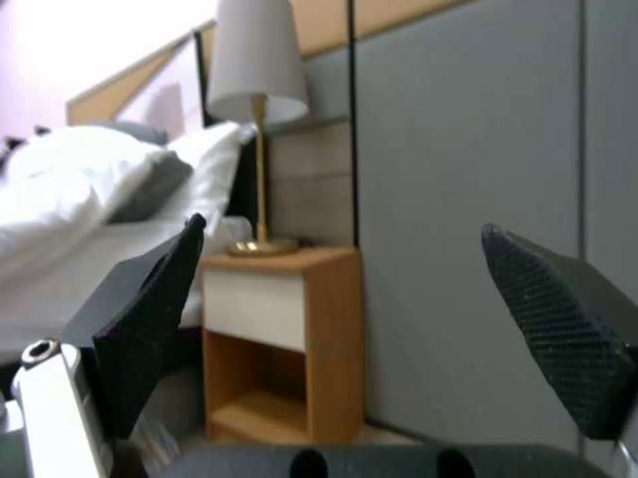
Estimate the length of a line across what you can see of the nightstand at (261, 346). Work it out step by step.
Physical size ~ 47.2 cm
Edge pixels: (203, 347), (363, 345)
Size in the image = sqrt((363 - 203)**2 + (347 - 345)**2) = 160 px
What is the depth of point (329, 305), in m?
0.816
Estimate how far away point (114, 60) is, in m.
1.714
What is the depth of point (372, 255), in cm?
96.3
